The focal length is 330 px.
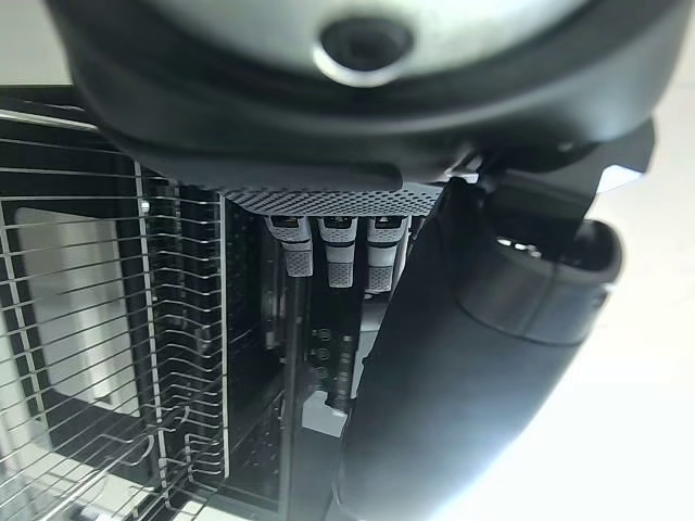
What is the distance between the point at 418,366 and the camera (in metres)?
0.075

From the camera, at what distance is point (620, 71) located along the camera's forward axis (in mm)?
42

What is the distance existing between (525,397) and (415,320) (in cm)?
2.9

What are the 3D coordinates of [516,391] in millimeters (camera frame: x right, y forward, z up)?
(34, 72, -26)

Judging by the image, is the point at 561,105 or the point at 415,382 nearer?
the point at 561,105

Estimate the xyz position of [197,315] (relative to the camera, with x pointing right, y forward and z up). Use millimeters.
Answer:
(-223, 446, -55)

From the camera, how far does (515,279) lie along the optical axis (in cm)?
6.1

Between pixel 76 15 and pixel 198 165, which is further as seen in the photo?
pixel 198 165

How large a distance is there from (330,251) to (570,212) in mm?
130

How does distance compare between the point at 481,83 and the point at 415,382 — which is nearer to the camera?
the point at 481,83

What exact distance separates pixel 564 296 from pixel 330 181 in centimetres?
5.0

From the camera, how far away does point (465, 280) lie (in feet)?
0.211

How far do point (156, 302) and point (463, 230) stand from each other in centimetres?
47.7

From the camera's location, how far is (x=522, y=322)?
0.064 m

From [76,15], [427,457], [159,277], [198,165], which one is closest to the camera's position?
[76,15]

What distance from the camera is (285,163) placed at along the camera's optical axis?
0.204ft

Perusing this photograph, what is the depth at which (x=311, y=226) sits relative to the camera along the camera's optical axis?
0.160 metres

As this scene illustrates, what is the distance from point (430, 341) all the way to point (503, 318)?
0.016 meters

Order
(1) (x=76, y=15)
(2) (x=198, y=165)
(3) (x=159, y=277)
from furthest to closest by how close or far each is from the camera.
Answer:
1. (3) (x=159, y=277)
2. (2) (x=198, y=165)
3. (1) (x=76, y=15)

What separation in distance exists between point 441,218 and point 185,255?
1.342ft

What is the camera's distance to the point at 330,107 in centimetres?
5.2

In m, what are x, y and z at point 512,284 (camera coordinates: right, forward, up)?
(0.028, 0.061, -0.002)

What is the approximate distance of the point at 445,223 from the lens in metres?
0.068
